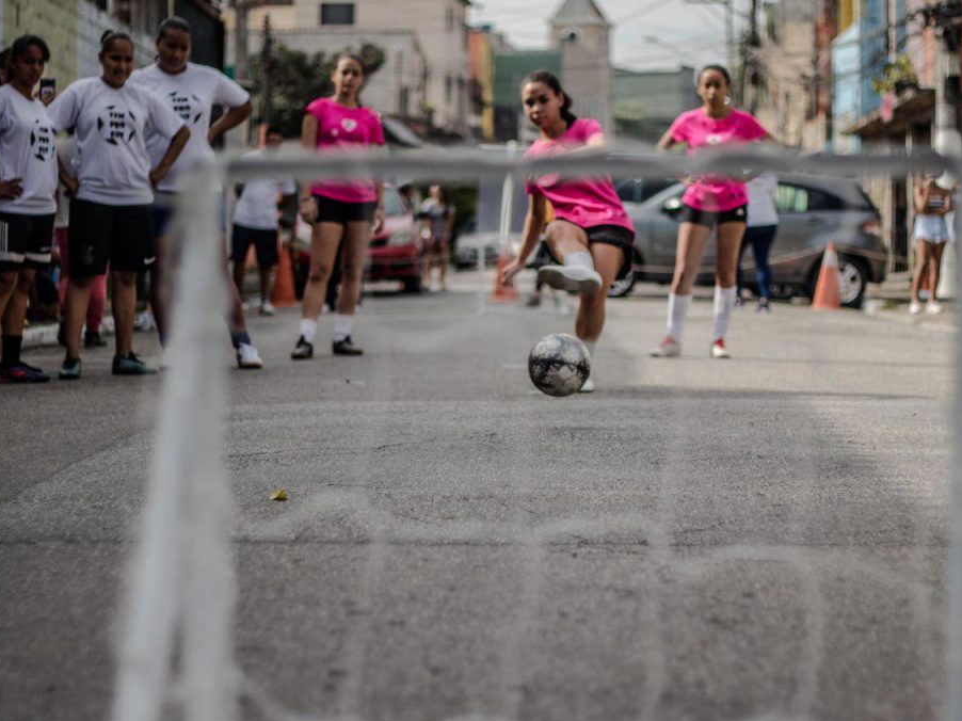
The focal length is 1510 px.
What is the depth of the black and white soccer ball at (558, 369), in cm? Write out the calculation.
Edges: (558, 333), (558, 397)
Physical size ≈ 28.9 cm
Size in pixels = 397 − 333 = 64 px
Distance = focal length × physical size ÷ size in pixels = 1510 × 28.9 ÷ 64 = 681.9 cm
